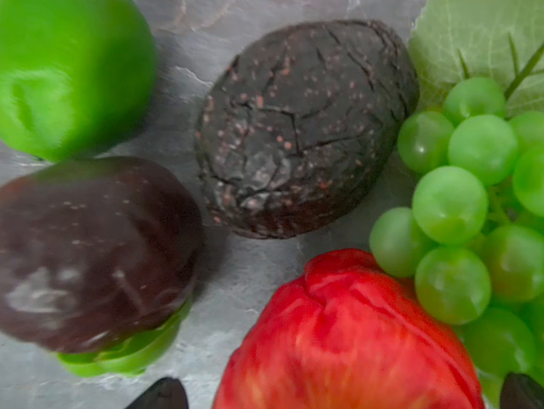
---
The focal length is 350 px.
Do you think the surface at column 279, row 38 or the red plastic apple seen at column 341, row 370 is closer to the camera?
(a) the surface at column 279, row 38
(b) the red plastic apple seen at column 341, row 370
b
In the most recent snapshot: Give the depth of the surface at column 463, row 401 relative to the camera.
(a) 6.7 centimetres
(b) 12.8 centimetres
a
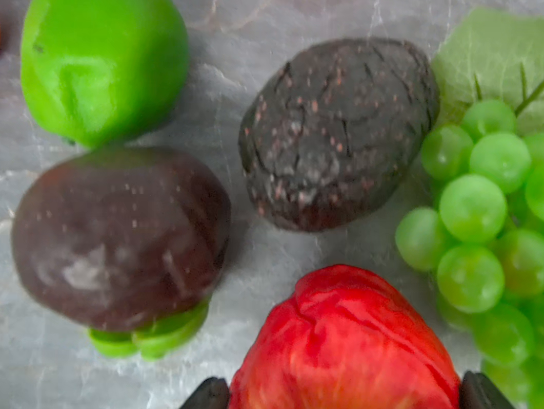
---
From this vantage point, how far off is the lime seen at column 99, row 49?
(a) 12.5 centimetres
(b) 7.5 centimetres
a
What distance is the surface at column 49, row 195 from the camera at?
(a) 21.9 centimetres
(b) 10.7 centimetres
b
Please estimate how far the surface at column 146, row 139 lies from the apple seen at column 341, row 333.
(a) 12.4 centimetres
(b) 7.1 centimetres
a
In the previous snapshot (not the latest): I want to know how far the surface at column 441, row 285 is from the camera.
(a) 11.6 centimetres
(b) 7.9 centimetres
b
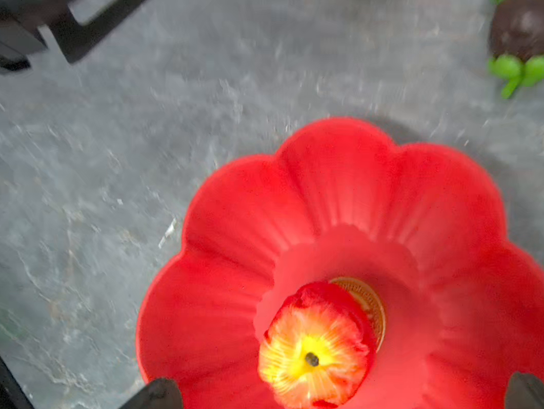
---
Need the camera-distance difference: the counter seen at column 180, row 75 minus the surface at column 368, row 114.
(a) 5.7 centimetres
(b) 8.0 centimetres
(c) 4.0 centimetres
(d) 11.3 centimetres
b
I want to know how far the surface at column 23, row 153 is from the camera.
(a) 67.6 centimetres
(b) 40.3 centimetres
b
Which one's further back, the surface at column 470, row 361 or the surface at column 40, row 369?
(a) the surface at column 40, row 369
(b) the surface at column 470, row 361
a
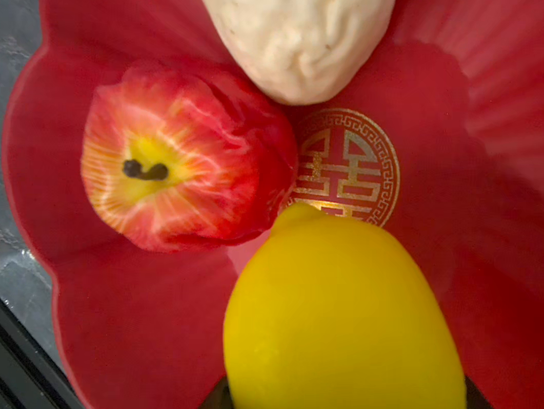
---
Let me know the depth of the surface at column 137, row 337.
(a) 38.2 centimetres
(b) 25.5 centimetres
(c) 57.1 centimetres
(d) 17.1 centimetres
d
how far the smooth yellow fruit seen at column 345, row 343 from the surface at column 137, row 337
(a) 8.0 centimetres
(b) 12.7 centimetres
b
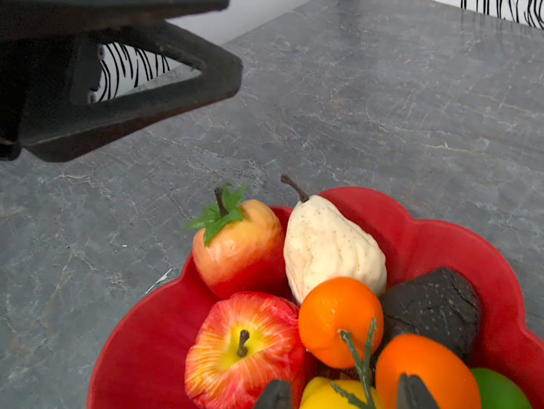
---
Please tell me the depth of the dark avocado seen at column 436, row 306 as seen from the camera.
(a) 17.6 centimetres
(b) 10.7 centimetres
a
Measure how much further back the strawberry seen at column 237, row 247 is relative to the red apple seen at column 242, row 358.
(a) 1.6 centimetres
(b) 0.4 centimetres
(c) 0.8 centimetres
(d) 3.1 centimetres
d
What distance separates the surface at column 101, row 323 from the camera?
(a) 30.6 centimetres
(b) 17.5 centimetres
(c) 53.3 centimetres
a
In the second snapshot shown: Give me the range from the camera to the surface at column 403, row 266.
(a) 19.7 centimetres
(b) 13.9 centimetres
b
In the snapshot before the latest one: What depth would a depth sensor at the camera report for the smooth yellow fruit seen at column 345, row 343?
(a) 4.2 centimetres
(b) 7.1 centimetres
b
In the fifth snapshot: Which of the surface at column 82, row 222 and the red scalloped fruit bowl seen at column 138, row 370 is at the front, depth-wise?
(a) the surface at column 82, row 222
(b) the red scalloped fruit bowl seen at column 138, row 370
b
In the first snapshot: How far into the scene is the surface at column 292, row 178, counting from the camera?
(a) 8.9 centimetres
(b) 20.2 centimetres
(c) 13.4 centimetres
a
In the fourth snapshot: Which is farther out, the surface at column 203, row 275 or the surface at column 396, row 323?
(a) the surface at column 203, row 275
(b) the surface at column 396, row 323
a
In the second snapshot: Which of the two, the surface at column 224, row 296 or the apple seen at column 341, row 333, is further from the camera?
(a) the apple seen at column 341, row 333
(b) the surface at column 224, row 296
b
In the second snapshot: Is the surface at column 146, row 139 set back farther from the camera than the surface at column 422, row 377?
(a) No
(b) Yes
b
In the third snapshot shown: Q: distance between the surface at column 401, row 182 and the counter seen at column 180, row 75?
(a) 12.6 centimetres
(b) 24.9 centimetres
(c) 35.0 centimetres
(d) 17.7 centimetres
b
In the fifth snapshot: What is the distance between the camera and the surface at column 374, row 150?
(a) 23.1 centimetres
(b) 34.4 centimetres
b
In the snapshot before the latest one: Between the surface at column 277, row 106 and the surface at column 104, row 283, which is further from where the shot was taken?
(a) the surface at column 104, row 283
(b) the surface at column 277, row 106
a
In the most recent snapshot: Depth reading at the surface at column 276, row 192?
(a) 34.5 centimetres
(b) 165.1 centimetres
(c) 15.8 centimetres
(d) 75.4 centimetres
a
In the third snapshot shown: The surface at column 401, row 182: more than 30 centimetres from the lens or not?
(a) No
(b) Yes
a
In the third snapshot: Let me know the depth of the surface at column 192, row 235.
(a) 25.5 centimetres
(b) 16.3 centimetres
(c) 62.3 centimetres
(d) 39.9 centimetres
a
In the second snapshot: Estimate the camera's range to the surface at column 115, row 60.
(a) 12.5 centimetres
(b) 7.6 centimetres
a
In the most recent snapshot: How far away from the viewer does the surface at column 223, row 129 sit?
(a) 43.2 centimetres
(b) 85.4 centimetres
a
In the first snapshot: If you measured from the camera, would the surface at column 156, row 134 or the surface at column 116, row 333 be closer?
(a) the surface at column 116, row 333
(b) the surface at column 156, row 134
a
